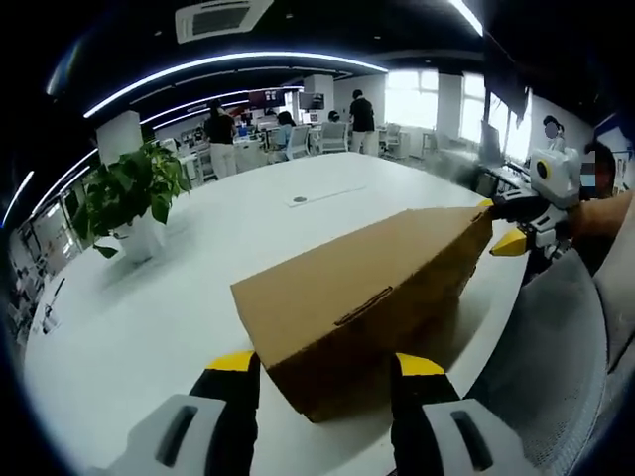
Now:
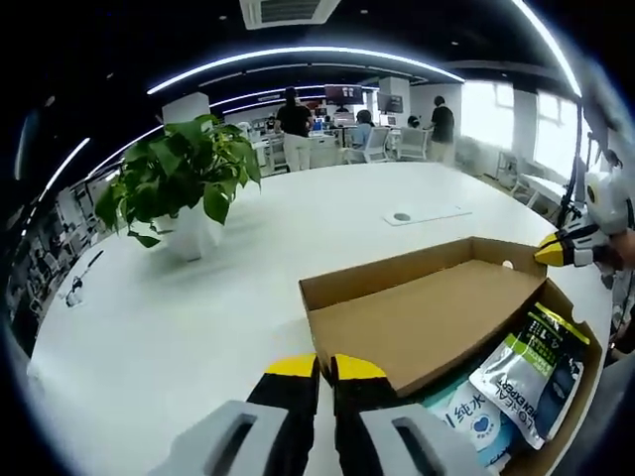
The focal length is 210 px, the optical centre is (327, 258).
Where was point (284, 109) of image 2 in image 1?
[209, 121]
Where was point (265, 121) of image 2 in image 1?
[193, 132]
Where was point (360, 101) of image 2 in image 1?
[282, 103]
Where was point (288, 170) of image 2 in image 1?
[216, 178]
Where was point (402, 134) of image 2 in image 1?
[323, 129]
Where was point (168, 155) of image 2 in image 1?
[124, 177]
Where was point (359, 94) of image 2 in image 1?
[281, 96]
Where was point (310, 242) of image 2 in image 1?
[228, 229]
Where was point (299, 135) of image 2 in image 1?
[224, 143]
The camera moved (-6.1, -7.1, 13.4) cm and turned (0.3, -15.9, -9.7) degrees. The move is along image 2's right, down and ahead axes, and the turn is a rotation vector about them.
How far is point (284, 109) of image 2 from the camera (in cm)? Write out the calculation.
In image 1: (209, 121)
Lens distortion: too large to triangulate
Depth ~ 204.6 cm
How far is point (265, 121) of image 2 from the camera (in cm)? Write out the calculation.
In image 1: (193, 132)
Lens distortion: too large to triangulate
Depth ~ 464.0 cm
